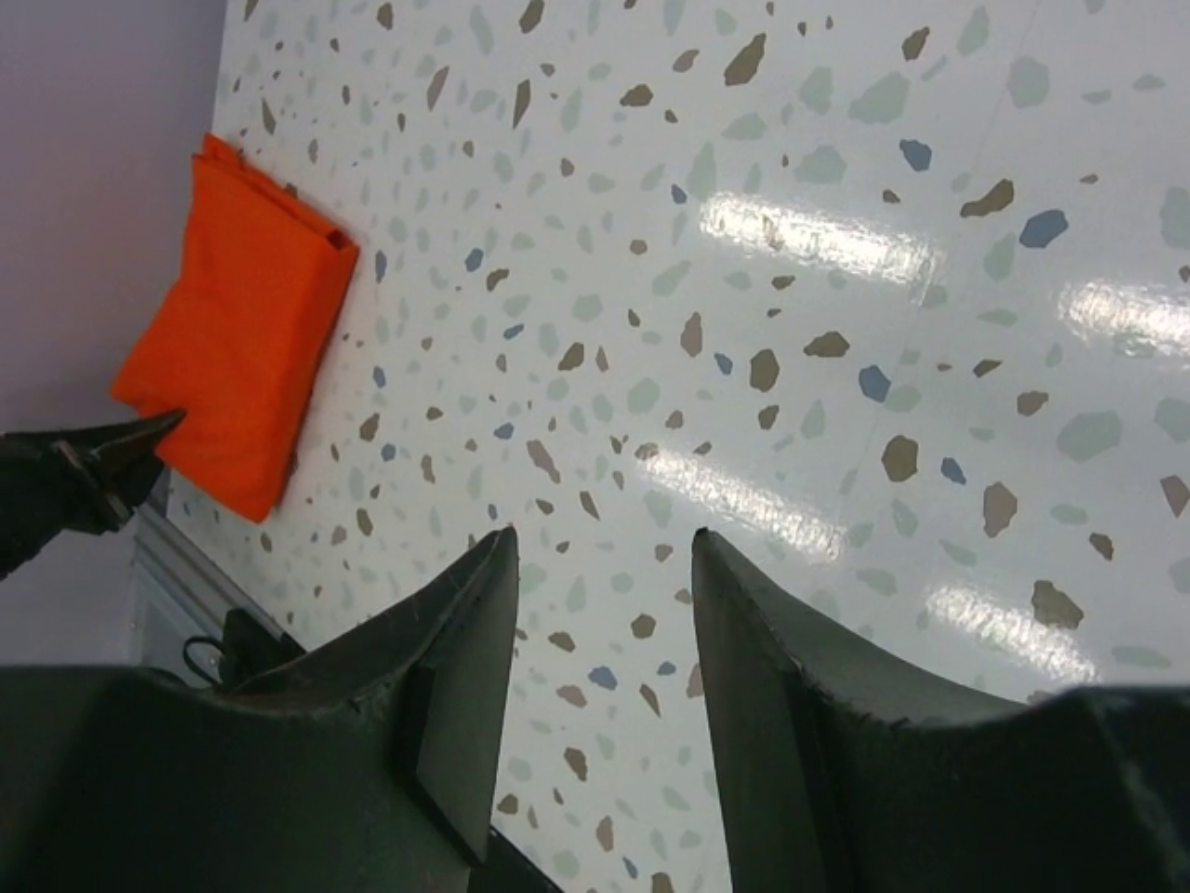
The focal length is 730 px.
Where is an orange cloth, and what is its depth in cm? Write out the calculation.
Pixel: (229, 352)
Opposite edges: (184, 475), (285, 192)
Apparent span = √((285 - 184)² + (475 - 192)²) = 300 px
Real span ≈ 23.5 cm
Depth = focal length × real span / apparent span = 730 × 23.5 / 300 = 57.2 cm
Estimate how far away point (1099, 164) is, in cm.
25.3
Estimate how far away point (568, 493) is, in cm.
40.3
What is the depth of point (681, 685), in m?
0.368
